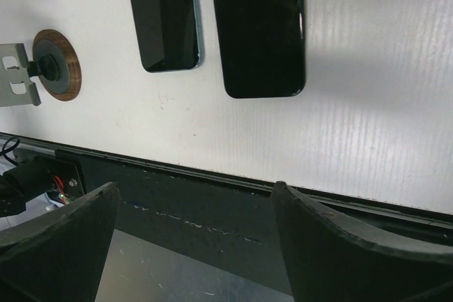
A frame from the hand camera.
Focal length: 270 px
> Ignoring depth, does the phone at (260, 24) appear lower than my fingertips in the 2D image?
No.
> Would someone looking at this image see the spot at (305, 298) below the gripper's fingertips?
Yes.
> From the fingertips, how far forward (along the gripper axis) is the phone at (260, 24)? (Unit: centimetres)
13.7 cm forward.
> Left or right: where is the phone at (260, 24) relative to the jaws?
Going by the photo, right.
